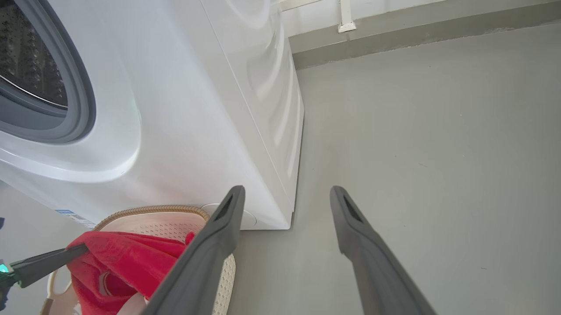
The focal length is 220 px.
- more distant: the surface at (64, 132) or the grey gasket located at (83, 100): the surface at (64, 132)
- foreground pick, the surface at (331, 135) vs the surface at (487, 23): the surface at (331, 135)
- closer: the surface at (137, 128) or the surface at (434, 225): the surface at (137, 128)
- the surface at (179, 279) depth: 6.3 centimeters
